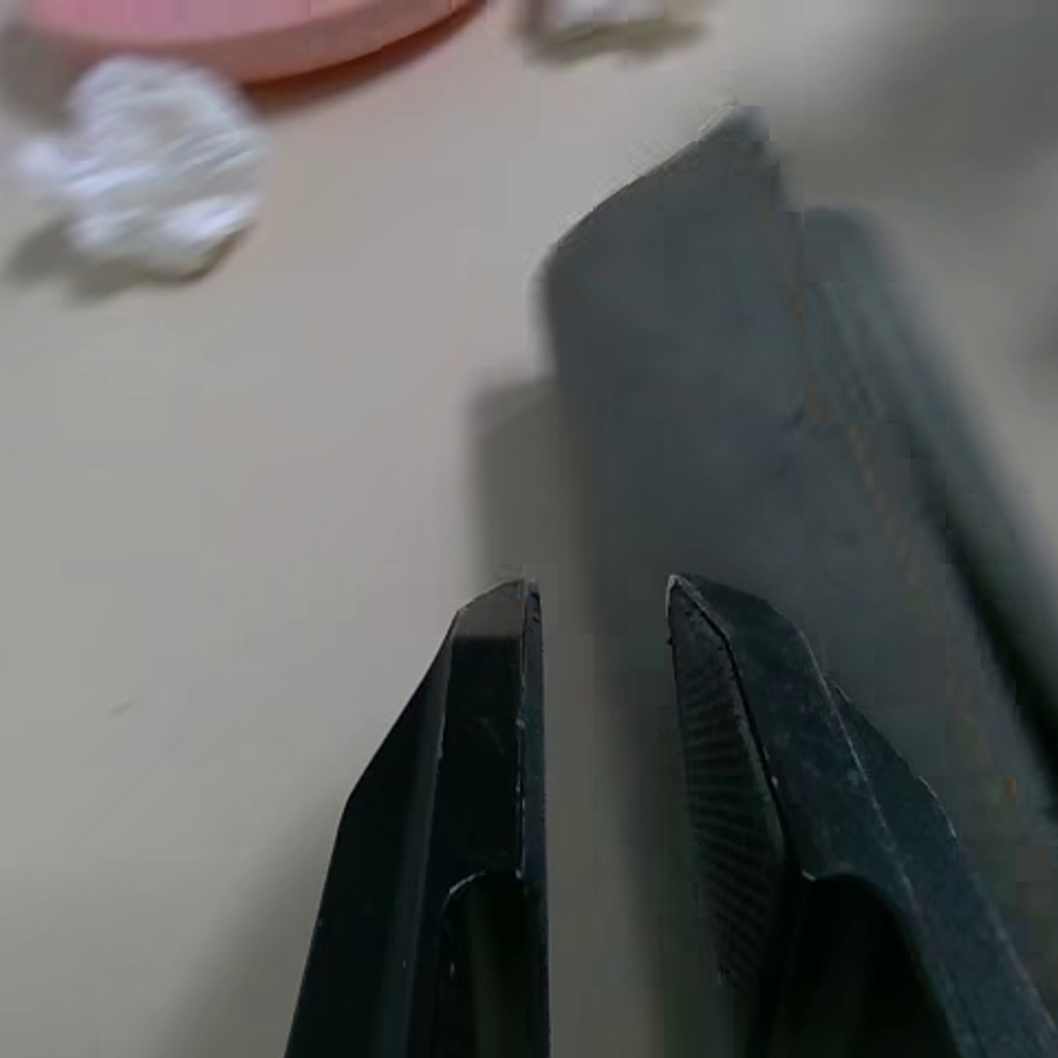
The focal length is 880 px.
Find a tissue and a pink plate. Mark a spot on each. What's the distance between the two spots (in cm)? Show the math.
Tissue: at (153, 175), depth ≈ 22.7 cm
Pink plate: at (241, 38), depth ≈ 24.9 cm
Offset in the image plane ≈ 5.2 cm
Depth offset = 24.9 - 22.7 = 2.2 cm
Total distance = sqrt(offset in the image plane^2 + depth offset^2) = sqrt(5.2^2 + 2.2^2) = 5.6 cm
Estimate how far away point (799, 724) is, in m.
0.068
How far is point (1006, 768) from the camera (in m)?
0.086
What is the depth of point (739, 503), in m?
0.110
